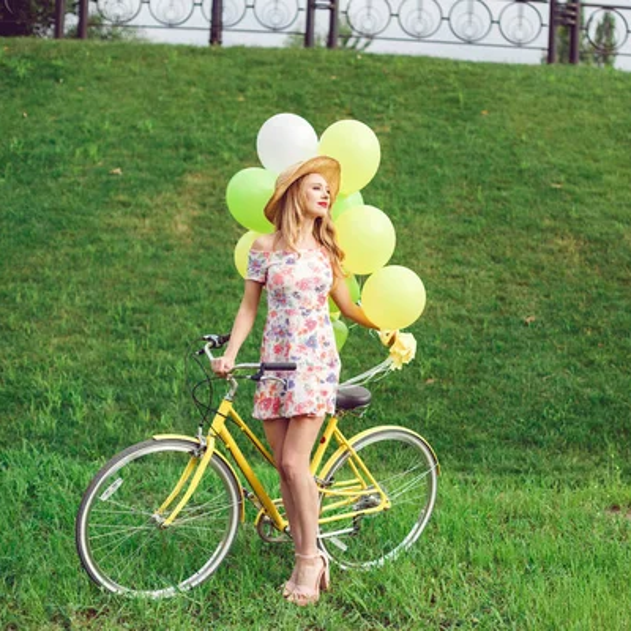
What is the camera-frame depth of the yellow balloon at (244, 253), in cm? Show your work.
Edges: (256, 232), (241, 277)
True span across the line of sight ~ 24.1 cm
Apparent span = sqrt((256 - 241)**2 + (277 - 232)**2) = 47 px
Focal length ~ 860 px
Depth = focal length * true span / apparent span = 860 * 24.1 / 47 = 441.0 cm
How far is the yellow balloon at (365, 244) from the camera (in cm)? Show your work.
Edges: (365, 204), (365, 275)
True span across the line of sight ~ 32.9 cm
Apparent span = 275 - 204 = 71 px
Depth = focal length * true span / apparent span = 860 * 32.9 / 71 = 398.5 cm
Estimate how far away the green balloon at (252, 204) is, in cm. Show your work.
Edges: (251, 167), (251, 230)
True span across the line of sight ~ 30.3 cm
Apparent span = 230 - 167 = 63 px
Depth = focal length * true span / apparent span = 860 * 30.3 / 63 = 413.6 cm
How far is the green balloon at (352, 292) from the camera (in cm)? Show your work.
Edges: (357, 280), (330, 316)
True span across the line of sight ~ 22.7 cm
Apparent span = sqrt((357 - 330)**2 + (316 - 280)**2) = 45 px
Depth = focal length * true span / apparent span = 860 * 22.7 / 45 = 433.8 cm
